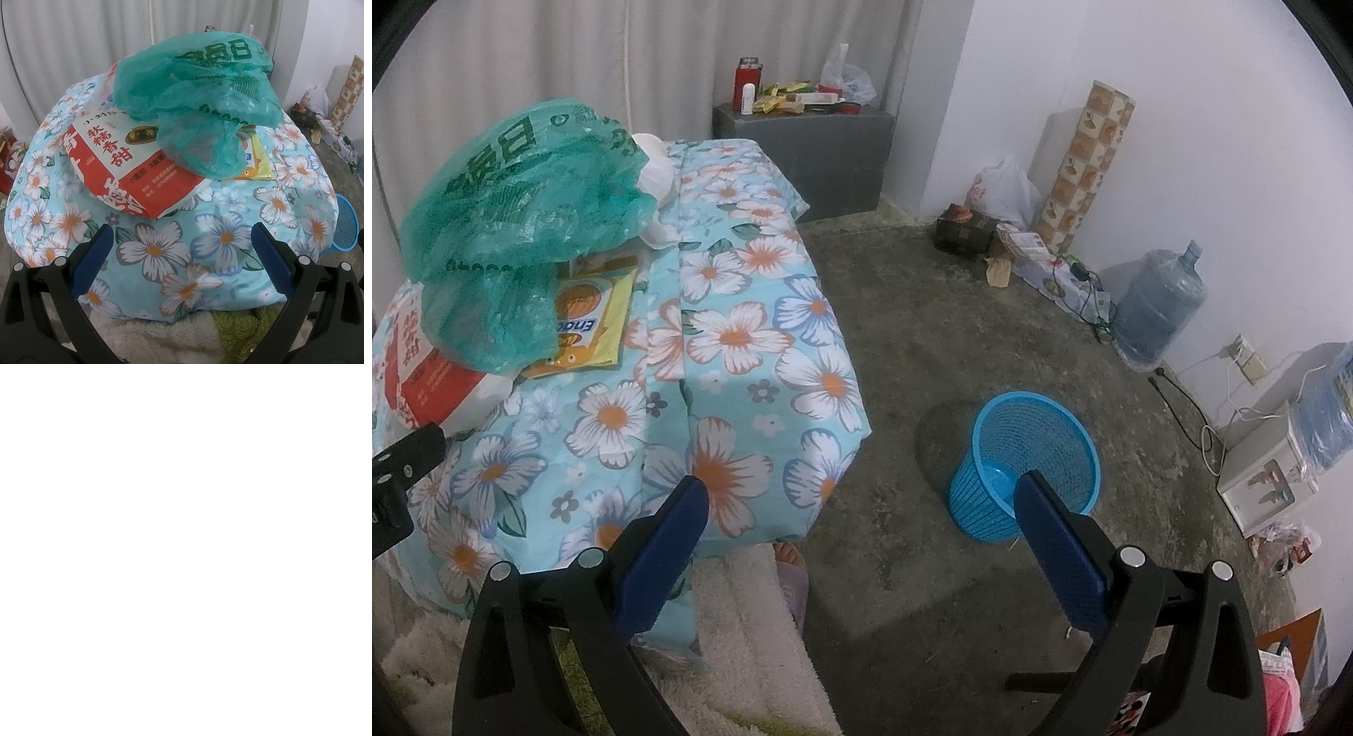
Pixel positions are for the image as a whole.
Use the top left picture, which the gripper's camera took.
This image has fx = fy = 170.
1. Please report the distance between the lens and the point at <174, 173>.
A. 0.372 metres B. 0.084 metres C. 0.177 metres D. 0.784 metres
C.
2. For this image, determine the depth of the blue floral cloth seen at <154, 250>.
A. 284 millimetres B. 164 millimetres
B.
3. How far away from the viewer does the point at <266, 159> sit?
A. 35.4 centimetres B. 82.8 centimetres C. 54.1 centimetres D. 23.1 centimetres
D.
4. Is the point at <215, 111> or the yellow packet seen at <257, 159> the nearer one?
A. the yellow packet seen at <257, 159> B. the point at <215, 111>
B.
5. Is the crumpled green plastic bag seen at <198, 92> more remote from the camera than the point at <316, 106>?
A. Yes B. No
B.
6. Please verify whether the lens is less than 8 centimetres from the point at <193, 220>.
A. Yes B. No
B.
